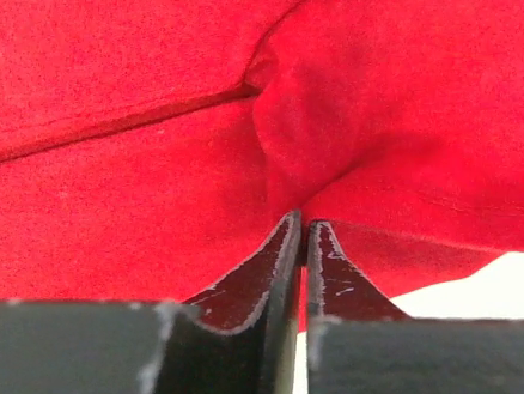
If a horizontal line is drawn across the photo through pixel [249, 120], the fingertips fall below it.
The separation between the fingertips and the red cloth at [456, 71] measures 91 millimetres.
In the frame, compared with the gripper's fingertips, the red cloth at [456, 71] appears higher.
